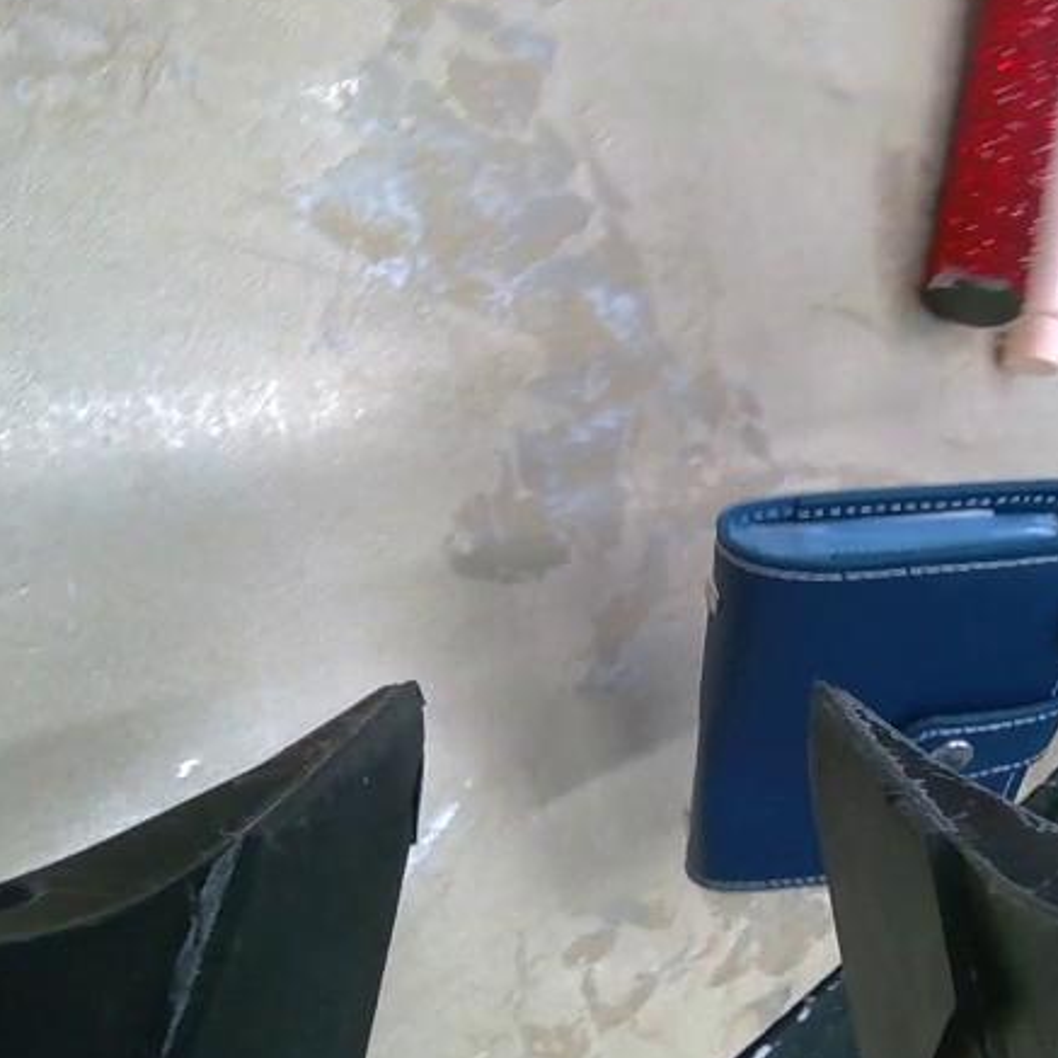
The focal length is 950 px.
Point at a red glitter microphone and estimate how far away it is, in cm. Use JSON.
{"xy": [1013, 98], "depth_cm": 37.6}
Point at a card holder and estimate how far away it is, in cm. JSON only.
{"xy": [930, 604], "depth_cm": 17.5}
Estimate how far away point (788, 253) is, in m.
0.32
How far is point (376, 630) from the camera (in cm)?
21.7
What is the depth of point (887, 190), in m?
0.36
